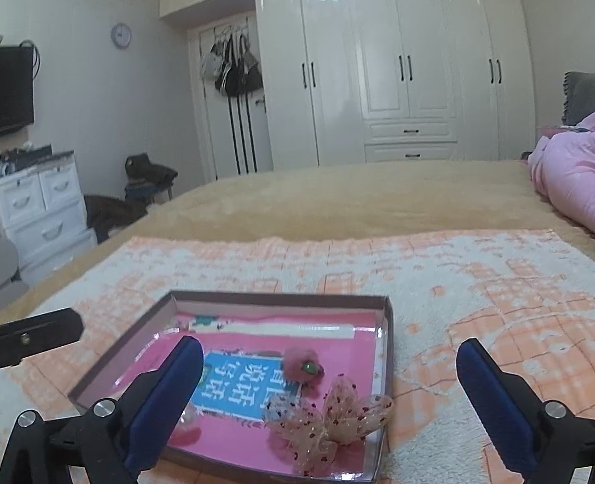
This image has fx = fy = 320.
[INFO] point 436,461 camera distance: 0.2 metres.
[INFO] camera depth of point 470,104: 2.2 metres.
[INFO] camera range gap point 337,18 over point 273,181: 0.7 metres.
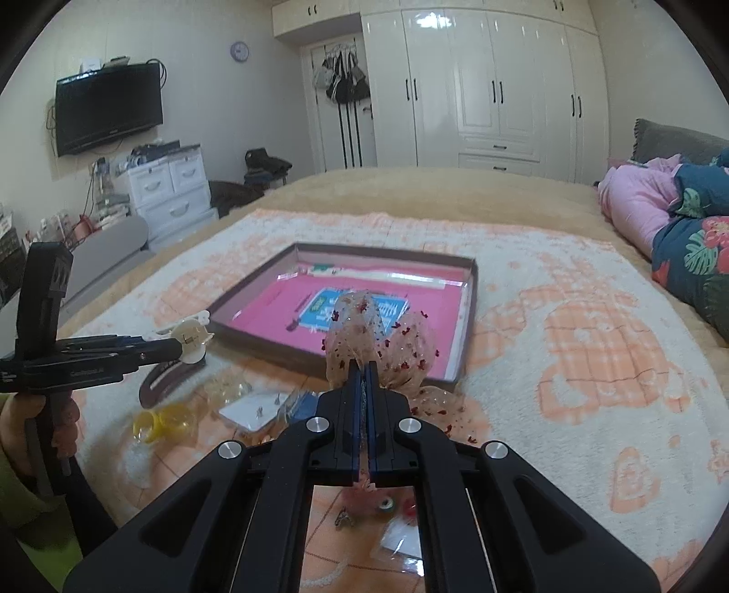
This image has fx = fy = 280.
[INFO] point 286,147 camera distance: 2.7 metres.
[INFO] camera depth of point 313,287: 0.4 metres.
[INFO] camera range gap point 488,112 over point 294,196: 0.9 metres.
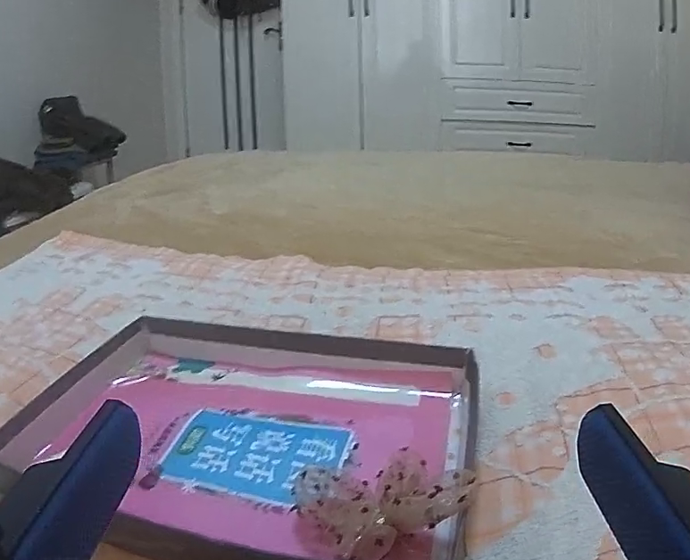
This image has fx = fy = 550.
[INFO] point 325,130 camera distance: 2.7 metres.
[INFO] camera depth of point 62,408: 0.4 metres.
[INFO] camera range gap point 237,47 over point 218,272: 2.5 metres.
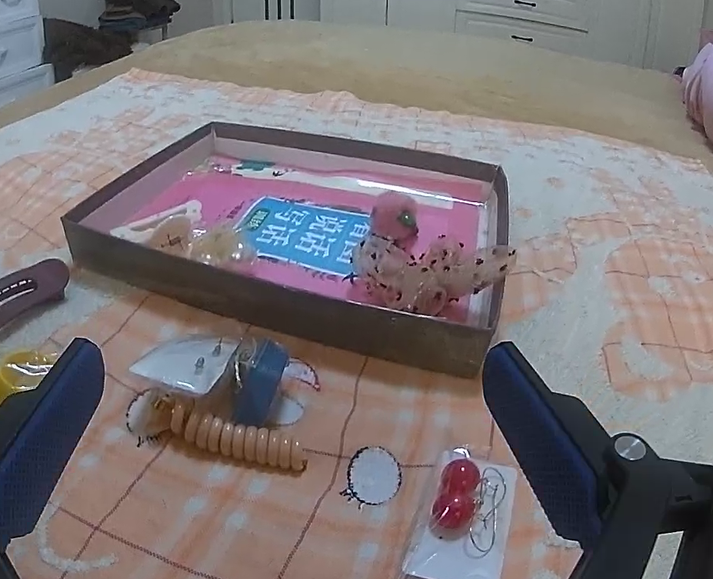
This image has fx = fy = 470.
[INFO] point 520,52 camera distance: 1.3 metres.
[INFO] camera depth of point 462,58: 1.1 metres.
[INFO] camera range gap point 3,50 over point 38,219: 0.8 metres.
